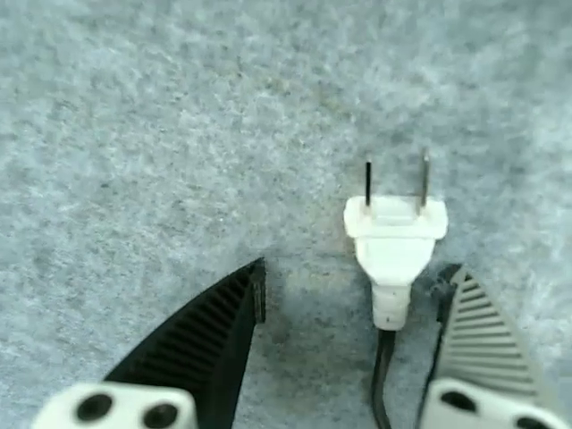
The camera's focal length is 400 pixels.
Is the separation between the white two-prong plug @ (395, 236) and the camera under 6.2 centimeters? no
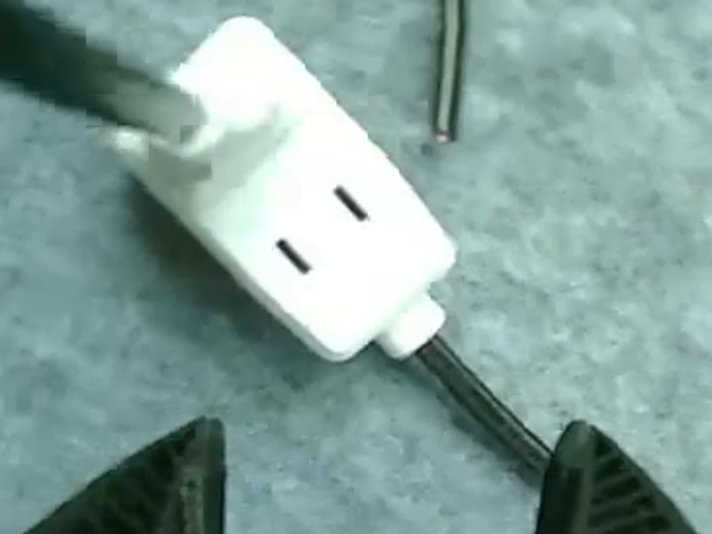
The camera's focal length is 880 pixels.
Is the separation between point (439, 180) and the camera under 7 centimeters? no
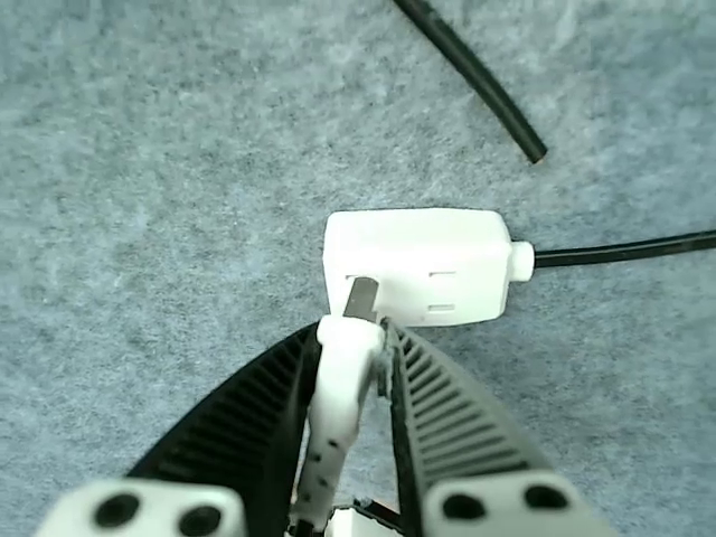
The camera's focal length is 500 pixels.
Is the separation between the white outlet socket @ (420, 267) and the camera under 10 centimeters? no
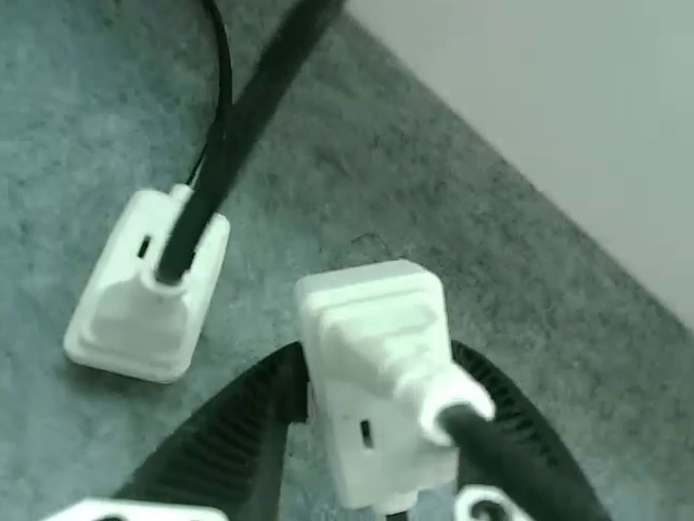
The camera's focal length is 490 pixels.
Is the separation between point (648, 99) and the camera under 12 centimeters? no
